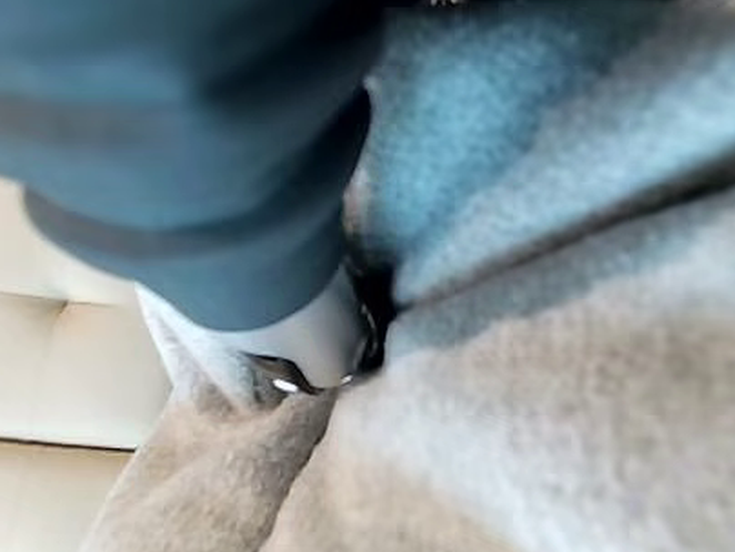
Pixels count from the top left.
Query: If I'm looking through this camera, how far away is the spot at pixel x=639, y=327 (centimetres)? Tell me briefly.
Result: About 7.5 cm.
Query: If I'm looking through this camera, how far away is the spot at pixel x=663, y=489 (centimetres)? Tell me briefly.
Result: About 6.7 cm.
Query: If I'm looking through this camera, how far away is the spot at pixel x=690, y=33 (centimetres)? Tell me briefly.
Result: About 6.7 cm.
Query: If I'm looking through this camera, how far away is the spot at pixel x=664, y=274 (centimetres)? Tell me briefly.
Result: About 7.2 cm.
Query: If I'm looking through this camera, how far away is the spot at pixel x=675, y=104 (centimetres)? Tell me briefly.
Result: About 6.6 cm.
Query: If I'm looking through this camera, how far away is the spot at pixel x=361, y=323 (centimetres)? Tell me briefly.
Result: About 9.2 cm.
Query: Along the viewing direction, how far away is the spot at pixel x=328, y=279 (centimetres)? Tell me briefly.
Result: Close to 8.4 cm.
Query: Kindly provide the distance between the spot at pixel x=690, y=33 and the spot at pixel x=361, y=323. (Unit: centimetres) Tell me briefly.
Result: Approximately 5.8 cm.
